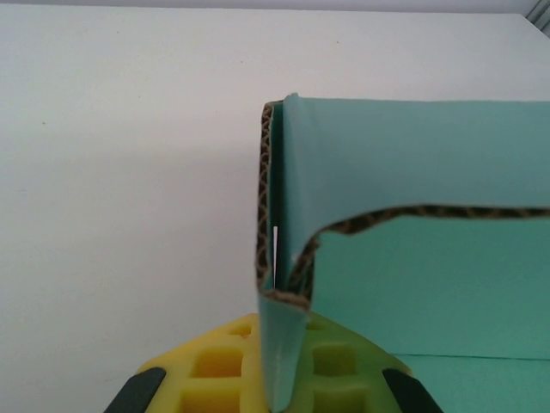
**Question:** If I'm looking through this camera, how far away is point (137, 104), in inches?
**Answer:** It's roughly 11.5 inches from the lens.

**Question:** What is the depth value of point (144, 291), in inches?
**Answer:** It's roughly 8.2 inches from the lens.

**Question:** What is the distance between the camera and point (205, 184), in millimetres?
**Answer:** It's roughly 259 millimetres from the lens.

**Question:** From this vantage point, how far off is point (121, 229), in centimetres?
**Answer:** Looks like 22.8 centimetres.

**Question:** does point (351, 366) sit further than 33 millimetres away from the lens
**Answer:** Yes.

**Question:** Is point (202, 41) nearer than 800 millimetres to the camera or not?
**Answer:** Yes.

